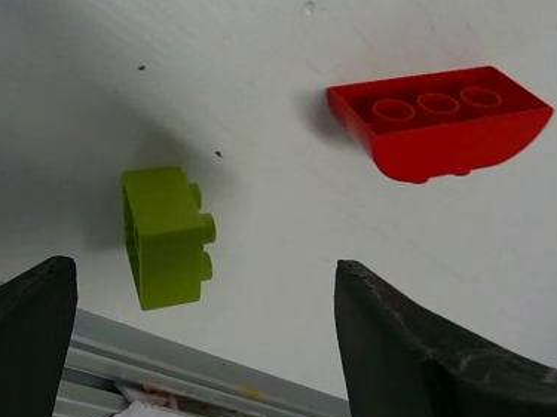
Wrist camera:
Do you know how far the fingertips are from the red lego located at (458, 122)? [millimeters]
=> The gap is 89 millimeters.
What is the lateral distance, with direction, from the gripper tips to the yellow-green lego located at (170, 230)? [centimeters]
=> Best guess: 1.0 centimeters to the left.
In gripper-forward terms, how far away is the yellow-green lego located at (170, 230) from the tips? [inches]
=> Something like 0.7 inches.
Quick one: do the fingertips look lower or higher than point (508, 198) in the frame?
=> In the frame, the fingertips appear lower than point (508, 198).
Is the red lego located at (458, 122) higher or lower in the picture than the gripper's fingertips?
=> The red lego located at (458, 122) is higher in the picture.
